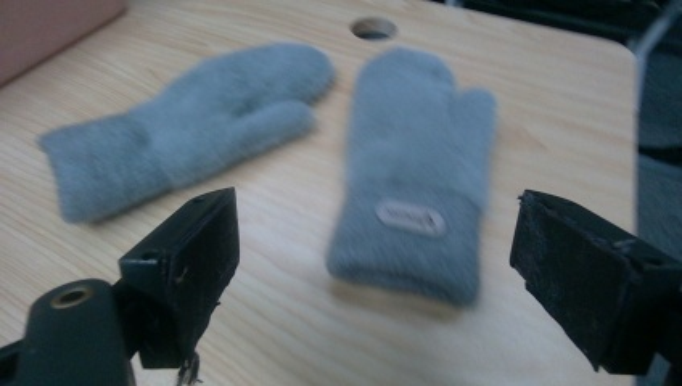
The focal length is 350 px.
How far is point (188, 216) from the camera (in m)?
0.076
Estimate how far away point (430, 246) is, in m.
0.185
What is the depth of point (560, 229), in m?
0.077
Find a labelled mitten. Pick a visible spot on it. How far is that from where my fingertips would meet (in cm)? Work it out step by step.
Where the fingertips would meet: at (368, 213), depth ≈ 11.2 cm
Labelled mitten: at (419, 161), depth ≈ 22.0 cm
Ahead = object depth - fingertip depth = 22.0 - 11.2 = 10.8 cm
Right of the fingertips ≈ 4.1 cm
Down from the fingertips ≈ -2.6 cm
Total distance = sqrt(ahead^2 + right^2 + down^2) = sqrt(10.8^2 + 4.1^2 + (-2.6)^2) = 11.8 cm
